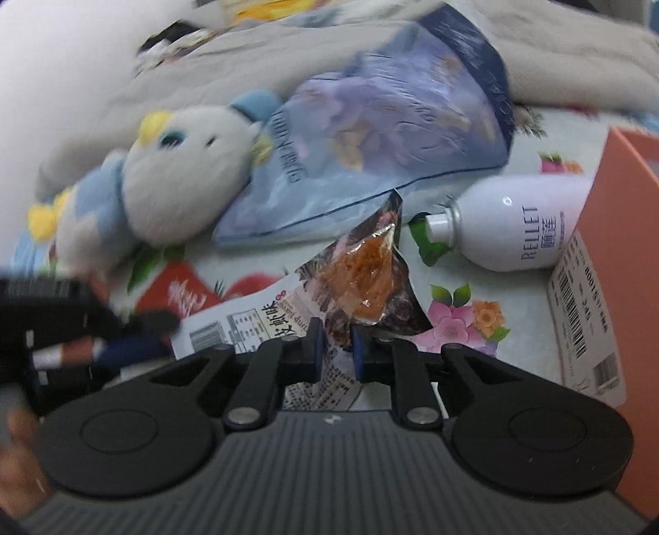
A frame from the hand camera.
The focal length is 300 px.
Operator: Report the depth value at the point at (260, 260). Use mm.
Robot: 226
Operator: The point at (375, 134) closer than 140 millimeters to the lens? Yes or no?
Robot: no
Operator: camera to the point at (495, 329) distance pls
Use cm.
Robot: 16.0
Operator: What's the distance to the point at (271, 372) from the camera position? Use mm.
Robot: 73
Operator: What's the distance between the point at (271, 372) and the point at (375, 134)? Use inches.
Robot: 7.4
